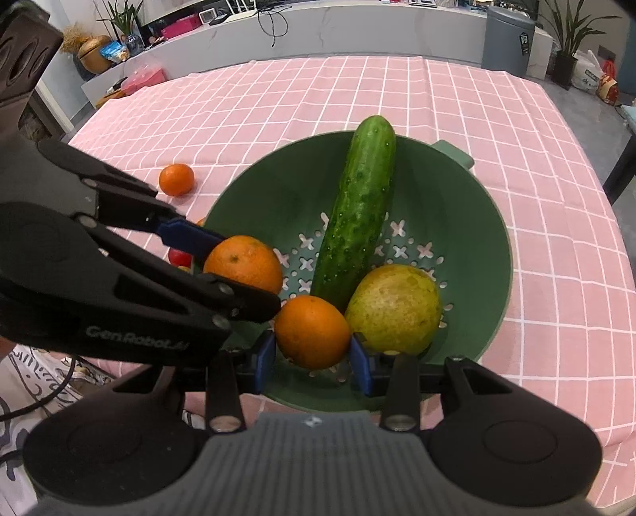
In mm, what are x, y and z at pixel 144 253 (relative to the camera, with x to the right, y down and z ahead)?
(-60, -5, 93)

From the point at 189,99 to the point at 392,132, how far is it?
47.9cm

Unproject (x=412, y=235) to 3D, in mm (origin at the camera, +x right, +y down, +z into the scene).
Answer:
(81, -26, 240)

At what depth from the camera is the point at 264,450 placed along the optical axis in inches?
1.78

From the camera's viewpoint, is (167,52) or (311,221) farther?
(167,52)

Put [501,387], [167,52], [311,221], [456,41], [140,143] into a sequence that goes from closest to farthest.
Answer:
[501,387]
[311,221]
[140,143]
[456,41]
[167,52]

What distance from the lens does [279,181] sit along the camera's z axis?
22.2cm

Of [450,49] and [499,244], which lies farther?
[450,49]

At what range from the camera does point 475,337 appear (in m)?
0.14

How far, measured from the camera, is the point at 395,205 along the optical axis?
0.787 feet

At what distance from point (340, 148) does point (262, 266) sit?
119 mm

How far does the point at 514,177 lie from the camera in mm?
263

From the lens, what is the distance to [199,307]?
0.09 metres

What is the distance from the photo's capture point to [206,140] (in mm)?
377

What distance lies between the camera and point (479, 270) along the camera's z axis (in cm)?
16.8

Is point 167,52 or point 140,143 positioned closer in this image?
point 140,143

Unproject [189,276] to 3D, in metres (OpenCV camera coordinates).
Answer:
(-0.047, 0.004, 0.104)

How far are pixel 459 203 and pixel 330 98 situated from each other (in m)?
0.29

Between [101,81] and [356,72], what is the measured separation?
247.5 centimetres

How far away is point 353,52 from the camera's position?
51.87 inches

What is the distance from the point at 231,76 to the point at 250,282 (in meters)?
0.54

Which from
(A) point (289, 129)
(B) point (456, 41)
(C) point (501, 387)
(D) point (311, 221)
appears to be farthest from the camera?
(B) point (456, 41)

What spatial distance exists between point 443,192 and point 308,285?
0.426 feet
